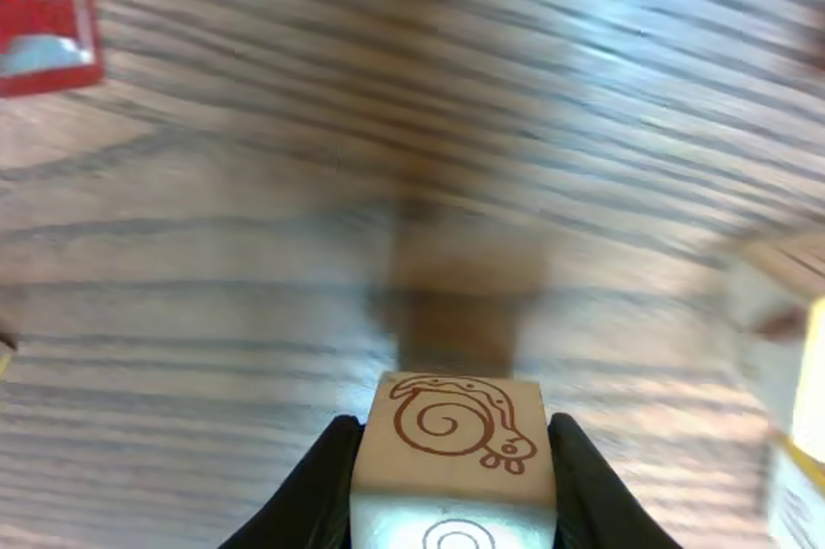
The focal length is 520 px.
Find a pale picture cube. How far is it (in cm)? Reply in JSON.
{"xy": [454, 470], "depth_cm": 7.6}
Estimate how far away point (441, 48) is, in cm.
9.1
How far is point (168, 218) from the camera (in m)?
0.104
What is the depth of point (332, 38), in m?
0.090
